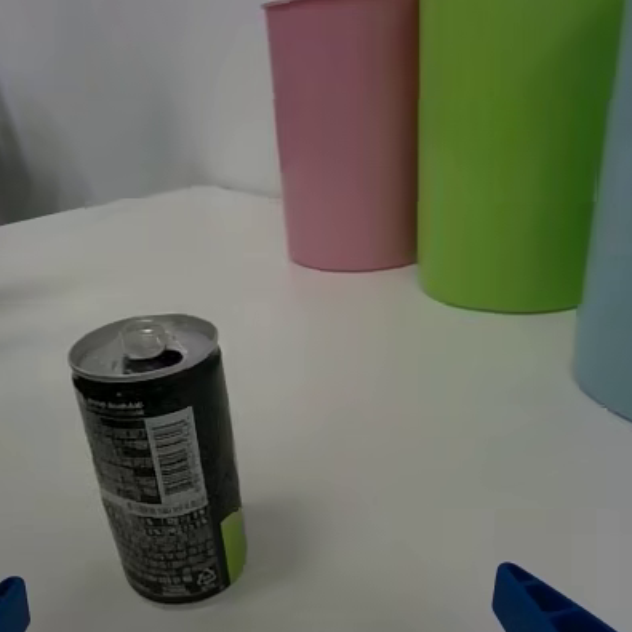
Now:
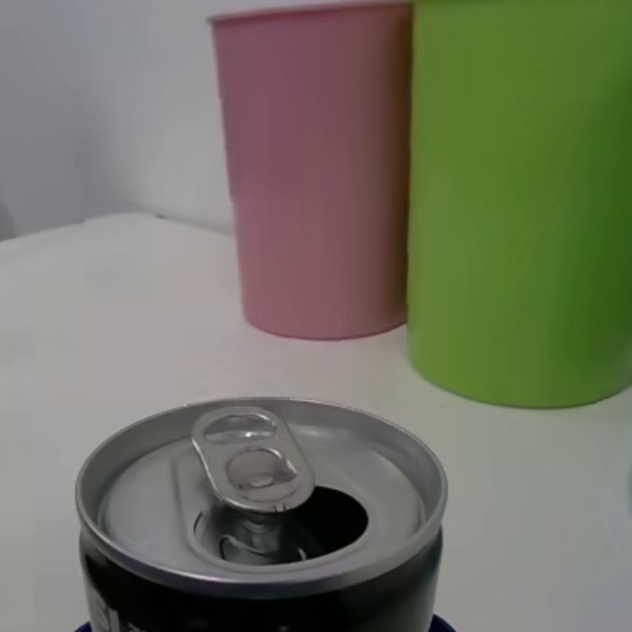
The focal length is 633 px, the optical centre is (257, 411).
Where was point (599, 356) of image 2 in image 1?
[562, 270]
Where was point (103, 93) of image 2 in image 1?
[177, 78]
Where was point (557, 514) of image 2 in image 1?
[507, 375]
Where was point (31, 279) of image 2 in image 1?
[111, 232]
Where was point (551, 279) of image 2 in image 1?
[519, 204]
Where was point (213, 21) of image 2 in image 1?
[266, 7]
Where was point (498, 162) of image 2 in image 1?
[476, 110]
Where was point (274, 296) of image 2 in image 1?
[310, 235]
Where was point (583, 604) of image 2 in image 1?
[508, 421]
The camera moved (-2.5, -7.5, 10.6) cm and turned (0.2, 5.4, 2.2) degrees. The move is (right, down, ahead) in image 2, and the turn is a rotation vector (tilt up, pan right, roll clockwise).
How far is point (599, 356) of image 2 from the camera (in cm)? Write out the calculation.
Match in image 1: (562, 270)
Lens distortion: small
With the camera's turn undone = (562, 270) rotated by (-0.2, -5.4, -2.2) degrees = (486, 268)
Shift in x = 486 - 599 = -113 px
Pixels from centre = 486 - 257 = 229 px
Depth = (focal length · move right - pixels from centre · move ahead) / shift = (633 · (-2.5) - 229 · 10.6) / (-113) = (-1582.5 - 2427.4) / (-113) = -4009.9 / (-113) = 35.5 cm
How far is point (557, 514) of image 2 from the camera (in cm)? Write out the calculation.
Match in image 1: (507, 375)
Lens distortion: small
With the camera's turn undone = (507, 375) rotated by (-0.2, -5.4, -2.2) degrees = (439, 370)
Shift in y = 370 - 514 = -144 px
Pixels from centre = 370 - 411 = -41 px
Depth = (focal length · move down - pixels from centre · move ahead) / shift = (633 · (-7.5) - (-41) · 10.6) / (-144) = (-4747.5 - (-434.6)) / (-144) = -4312.9 / (-144) = 30.0 cm
